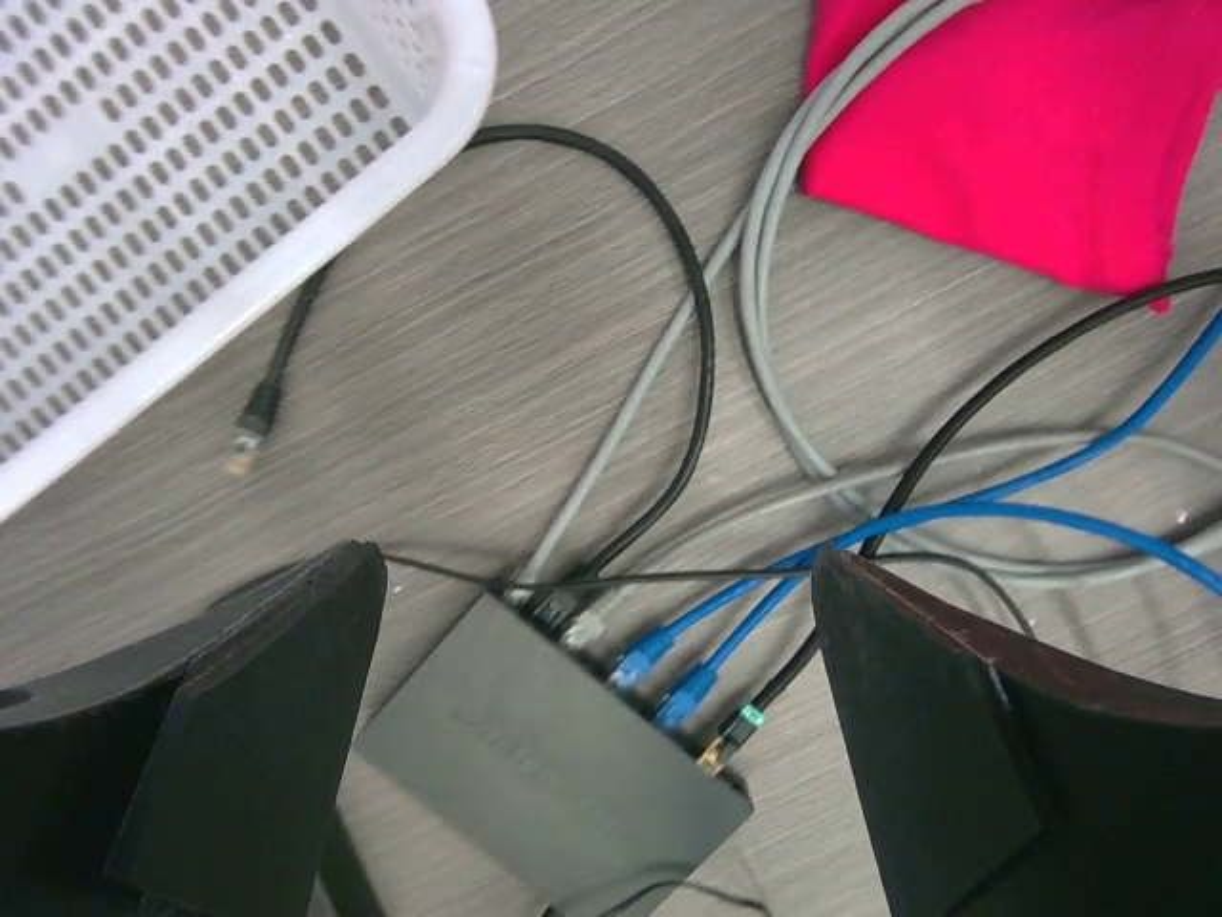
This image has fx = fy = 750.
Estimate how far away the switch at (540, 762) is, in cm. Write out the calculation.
True span ≈ 15.8 cm
Endpoints: (424, 661), (680, 885)
Span in pixels = √((680 - 424)² + (885 - 661)²) = 340 px
Depth = focal length × true span / span in pixels = 750 × 15.8 / 340 = 34.9 cm
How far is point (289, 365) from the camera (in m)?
0.334
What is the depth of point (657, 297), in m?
0.326
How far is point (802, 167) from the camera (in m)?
0.307
